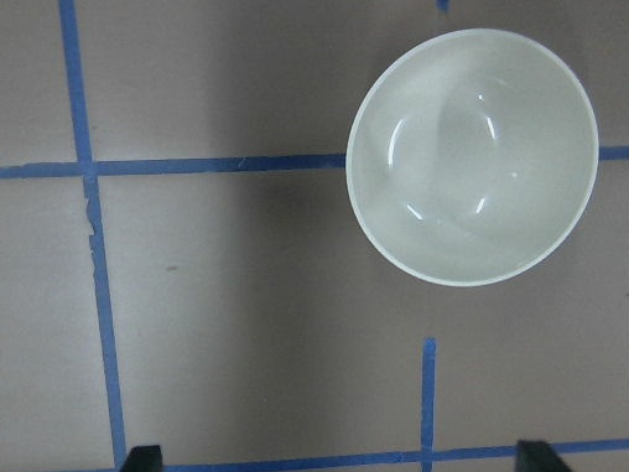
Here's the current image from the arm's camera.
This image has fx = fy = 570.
Farther one, point [88, 191] or point [328, 439]? point [328, 439]
Farther one, point [300, 98] or point [618, 423]? point [618, 423]
